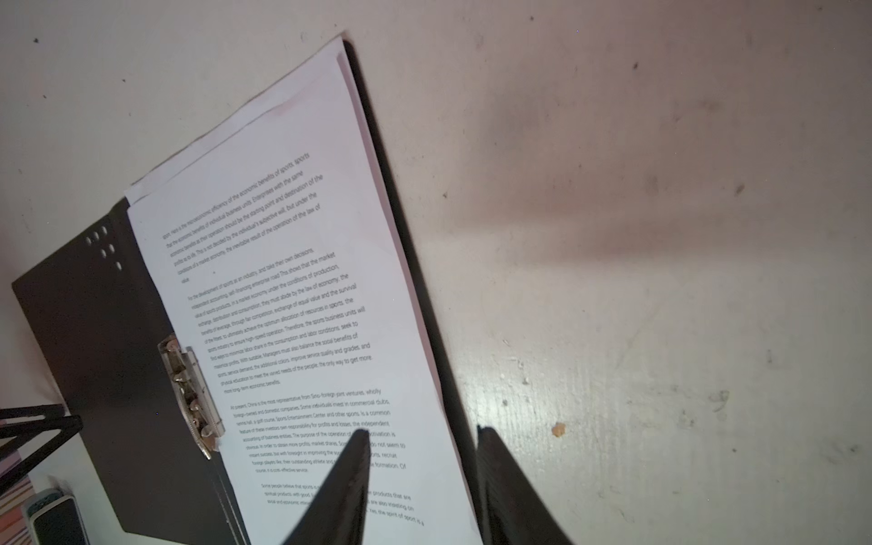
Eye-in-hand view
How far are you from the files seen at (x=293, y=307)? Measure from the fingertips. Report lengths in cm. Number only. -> 13.1
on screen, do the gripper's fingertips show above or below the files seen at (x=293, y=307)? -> below
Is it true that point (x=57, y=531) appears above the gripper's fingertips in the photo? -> no
